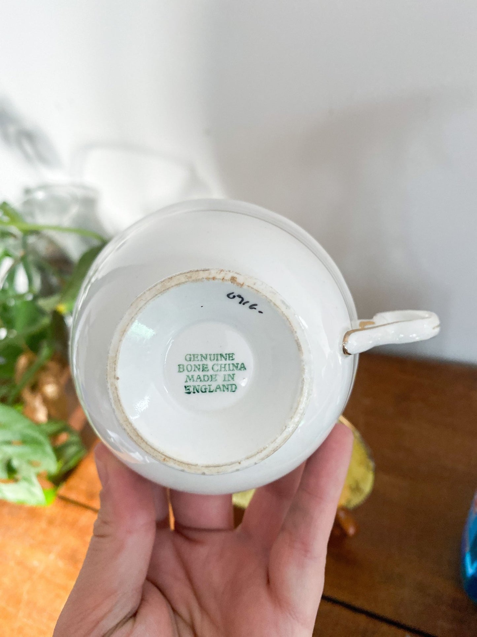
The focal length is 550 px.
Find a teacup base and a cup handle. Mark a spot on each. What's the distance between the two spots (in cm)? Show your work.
Teacup base: at (208, 371), depth ≈ 16.6 cm
Cup handle: at (391, 330), depth ≈ 16.0 cm
Offset in the image plane ≈ 5.5 cm
Depth offset = 16.6 - 16.0 = 0.6 cm
Total distance = √(offset in the image plane² + depth offset²) = √(5.5² + 0.6²) = 5.5 cm
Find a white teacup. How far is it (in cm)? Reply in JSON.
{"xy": [221, 344], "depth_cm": 16.6}
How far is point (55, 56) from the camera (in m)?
0.231
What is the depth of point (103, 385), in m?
0.160
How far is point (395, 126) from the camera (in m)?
0.205
